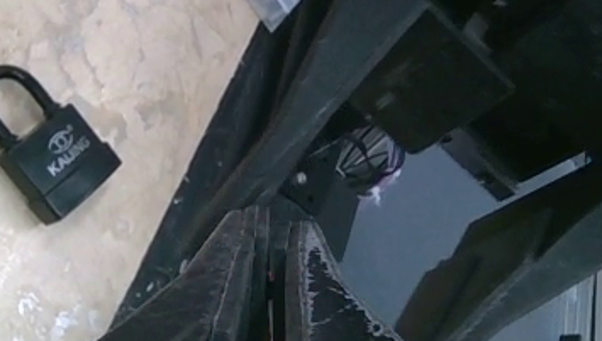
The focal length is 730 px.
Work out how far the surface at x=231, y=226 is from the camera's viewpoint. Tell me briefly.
Somewhere near 0.131 m.
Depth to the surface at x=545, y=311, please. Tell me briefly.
Depth: 0.862 m.
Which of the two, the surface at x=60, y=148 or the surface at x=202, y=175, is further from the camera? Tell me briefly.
The surface at x=202, y=175.
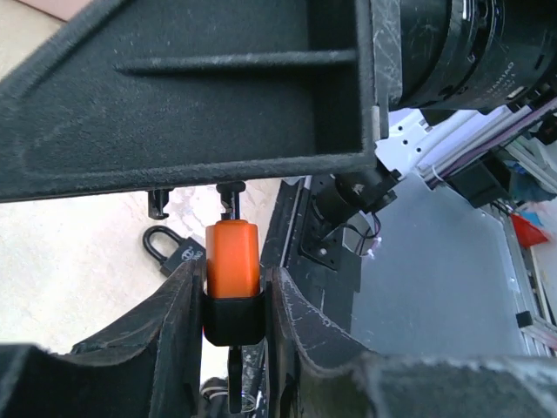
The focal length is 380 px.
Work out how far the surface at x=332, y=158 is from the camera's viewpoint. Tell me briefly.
Somewhere near 0.083 m.
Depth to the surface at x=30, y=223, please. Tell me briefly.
Depth: 0.365 m.
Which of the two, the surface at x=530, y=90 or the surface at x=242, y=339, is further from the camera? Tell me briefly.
The surface at x=530, y=90.
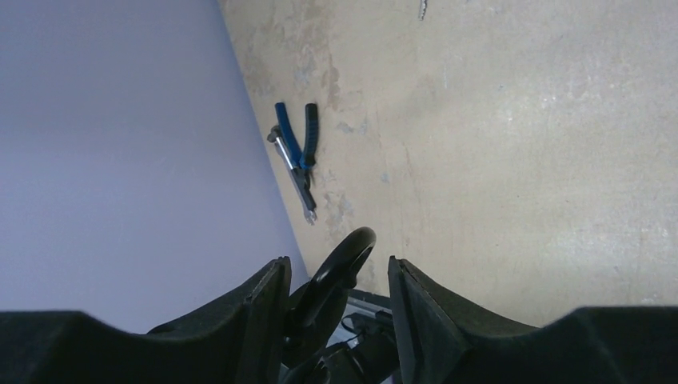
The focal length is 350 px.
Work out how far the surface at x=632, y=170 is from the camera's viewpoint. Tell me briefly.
Somewhere near 0.235 m.
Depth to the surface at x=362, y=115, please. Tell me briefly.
Depth: 0.443 m.
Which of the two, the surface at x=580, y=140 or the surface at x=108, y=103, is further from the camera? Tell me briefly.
The surface at x=108, y=103.
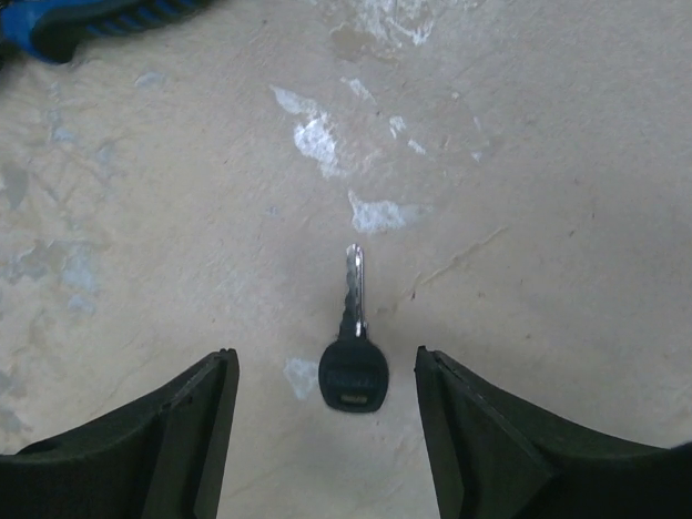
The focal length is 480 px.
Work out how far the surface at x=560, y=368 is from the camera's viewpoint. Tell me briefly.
Somewhere near 0.171 m.
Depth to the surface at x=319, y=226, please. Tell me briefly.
Depth: 0.183 m.
